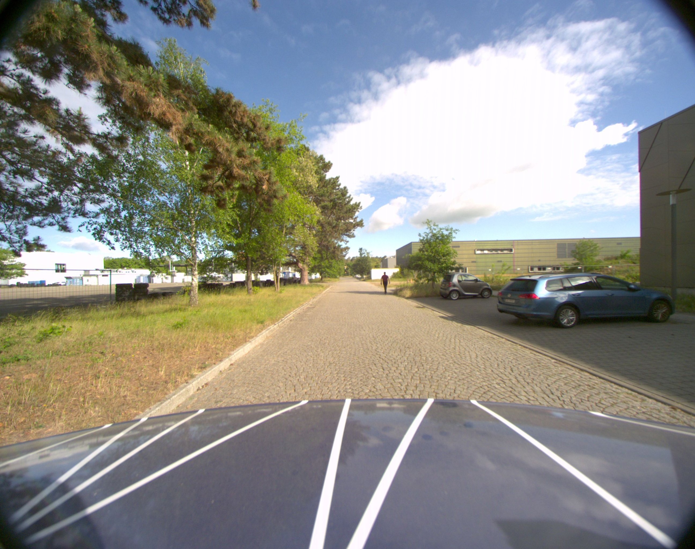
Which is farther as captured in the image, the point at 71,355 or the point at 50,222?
the point at 50,222

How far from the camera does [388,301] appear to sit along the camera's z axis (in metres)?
15.2

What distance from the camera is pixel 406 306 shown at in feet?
42.1

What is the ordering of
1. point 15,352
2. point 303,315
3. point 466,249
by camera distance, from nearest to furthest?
point 15,352 < point 303,315 < point 466,249

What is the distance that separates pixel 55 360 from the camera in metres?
4.08

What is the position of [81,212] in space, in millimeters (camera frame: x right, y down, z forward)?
(-7738, -1884, 7074)

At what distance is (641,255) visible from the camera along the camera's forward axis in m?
15.5

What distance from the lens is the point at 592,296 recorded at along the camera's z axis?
663 cm

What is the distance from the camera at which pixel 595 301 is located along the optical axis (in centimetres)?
658

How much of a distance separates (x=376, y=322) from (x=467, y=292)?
820cm

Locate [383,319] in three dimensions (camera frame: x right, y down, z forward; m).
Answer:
(1.26, 1.55, 8.87)

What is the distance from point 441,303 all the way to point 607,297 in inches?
294

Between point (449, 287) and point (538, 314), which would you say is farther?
point (449, 287)

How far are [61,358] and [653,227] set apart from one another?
86.4 ft

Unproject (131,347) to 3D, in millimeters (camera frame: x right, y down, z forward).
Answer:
(-4205, 1345, 4719)

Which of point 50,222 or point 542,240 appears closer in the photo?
point 50,222

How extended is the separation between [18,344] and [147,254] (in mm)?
5363

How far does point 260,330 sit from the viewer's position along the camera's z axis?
7.04m

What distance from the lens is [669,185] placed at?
556 inches

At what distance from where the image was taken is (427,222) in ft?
60.3

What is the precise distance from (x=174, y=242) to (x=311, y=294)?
9.34 meters

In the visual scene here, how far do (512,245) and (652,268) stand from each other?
61556 millimetres

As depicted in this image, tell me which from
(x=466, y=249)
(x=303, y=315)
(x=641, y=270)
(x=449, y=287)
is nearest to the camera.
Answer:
(x=303, y=315)
